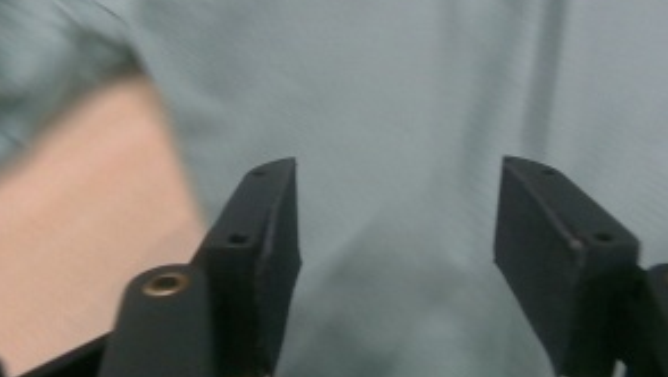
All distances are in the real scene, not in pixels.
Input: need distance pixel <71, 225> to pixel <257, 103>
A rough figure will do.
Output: 6 centimeters
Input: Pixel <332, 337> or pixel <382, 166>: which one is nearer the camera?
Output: Pixel <332, 337>
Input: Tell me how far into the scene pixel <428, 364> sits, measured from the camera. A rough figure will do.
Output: 12 centimeters
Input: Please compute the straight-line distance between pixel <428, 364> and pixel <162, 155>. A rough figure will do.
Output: 10 centimeters
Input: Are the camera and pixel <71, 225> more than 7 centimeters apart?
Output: Yes
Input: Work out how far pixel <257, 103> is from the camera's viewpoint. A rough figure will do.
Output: 16 centimeters
